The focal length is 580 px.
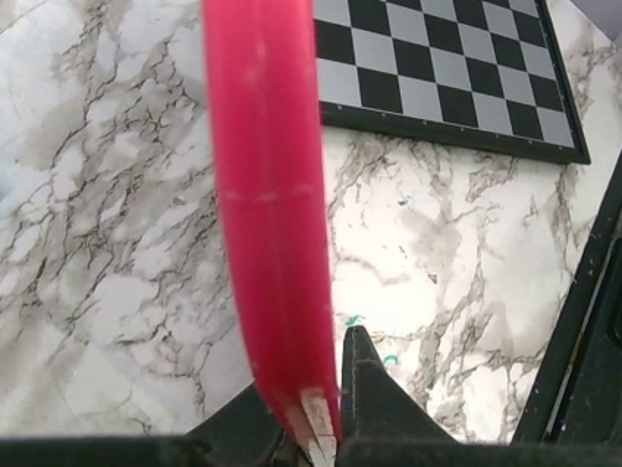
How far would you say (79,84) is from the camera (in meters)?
0.365

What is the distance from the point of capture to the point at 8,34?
36.1 centimetres

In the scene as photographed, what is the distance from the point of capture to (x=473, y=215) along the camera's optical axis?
17.64 inches

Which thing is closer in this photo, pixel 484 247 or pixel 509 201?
pixel 484 247

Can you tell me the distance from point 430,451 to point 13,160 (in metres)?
0.348

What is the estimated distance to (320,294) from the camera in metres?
0.064

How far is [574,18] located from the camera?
2.020 ft

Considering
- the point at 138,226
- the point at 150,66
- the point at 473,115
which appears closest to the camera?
the point at 138,226

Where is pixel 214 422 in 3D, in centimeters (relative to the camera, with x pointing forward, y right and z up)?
(8.6, -1.4, -2.8)

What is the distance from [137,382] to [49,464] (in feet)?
0.962

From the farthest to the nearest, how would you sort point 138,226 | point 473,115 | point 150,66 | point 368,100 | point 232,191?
point 473,115 > point 368,100 > point 150,66 > point 138,226 > point 232,191

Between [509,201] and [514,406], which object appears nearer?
[514,406]

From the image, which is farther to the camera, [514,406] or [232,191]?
[514,406]

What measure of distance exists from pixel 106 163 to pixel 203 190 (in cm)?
5.8

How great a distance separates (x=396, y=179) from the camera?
0.431 metres

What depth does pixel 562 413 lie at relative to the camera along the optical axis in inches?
16.22

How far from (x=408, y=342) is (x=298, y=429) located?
31.6cm

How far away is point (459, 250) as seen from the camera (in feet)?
1.406

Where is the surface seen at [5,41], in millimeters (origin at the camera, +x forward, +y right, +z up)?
(358, -179, 112)

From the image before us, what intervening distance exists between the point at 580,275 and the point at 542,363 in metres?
0.096

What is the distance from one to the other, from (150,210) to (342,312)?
0.134m

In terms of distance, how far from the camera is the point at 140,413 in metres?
0.304

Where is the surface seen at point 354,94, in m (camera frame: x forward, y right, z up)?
(0.419, 0.032, 0.100)
